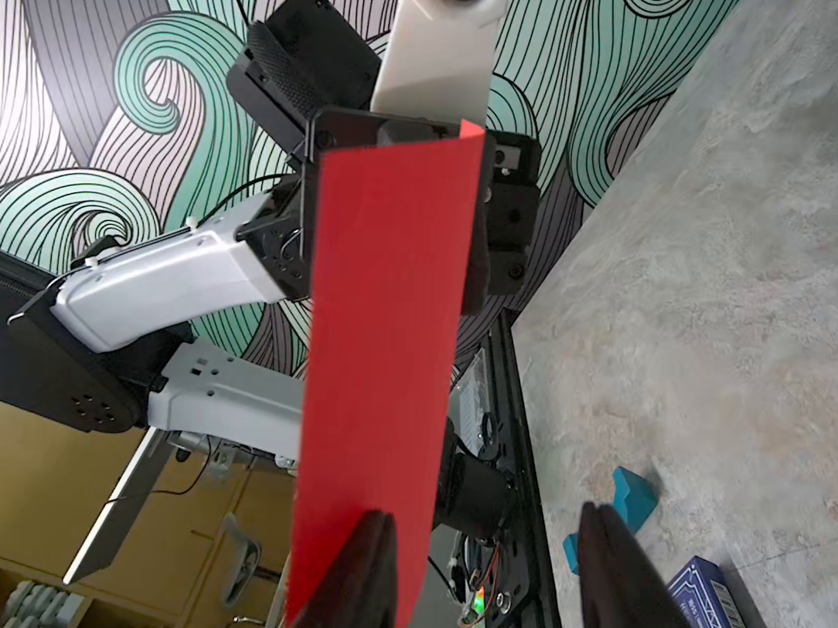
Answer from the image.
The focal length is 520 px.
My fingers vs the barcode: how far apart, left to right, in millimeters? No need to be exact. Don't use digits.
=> right one hundred thirty-three millimetres
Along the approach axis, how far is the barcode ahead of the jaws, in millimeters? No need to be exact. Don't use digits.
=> one hundred twelve millimetres
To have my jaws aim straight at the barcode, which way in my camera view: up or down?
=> down
